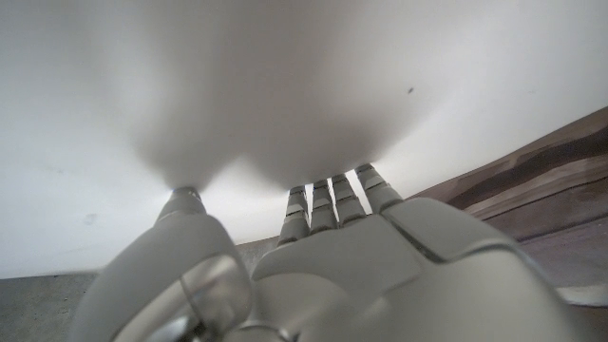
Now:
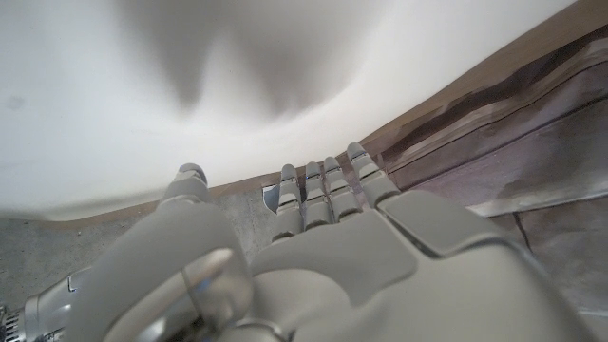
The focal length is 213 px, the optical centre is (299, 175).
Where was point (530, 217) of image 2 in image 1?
out of view
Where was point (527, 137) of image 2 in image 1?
out of view
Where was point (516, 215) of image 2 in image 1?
out of view
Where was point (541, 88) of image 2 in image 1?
out of view
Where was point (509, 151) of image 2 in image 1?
out of view
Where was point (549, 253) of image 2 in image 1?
out of view
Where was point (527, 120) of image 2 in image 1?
out of view
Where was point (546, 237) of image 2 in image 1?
out of view
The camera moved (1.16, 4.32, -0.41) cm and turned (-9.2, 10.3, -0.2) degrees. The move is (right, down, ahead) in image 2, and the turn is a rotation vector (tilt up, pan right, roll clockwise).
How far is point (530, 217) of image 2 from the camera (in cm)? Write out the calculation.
In image 1: out of view, so can't triangulate
Estimated depth ≈ 36.1 cm
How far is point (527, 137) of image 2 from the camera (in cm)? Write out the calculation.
In image 1: out of view, so can't triangulate
Estimated depth ≈ 35.7 cm
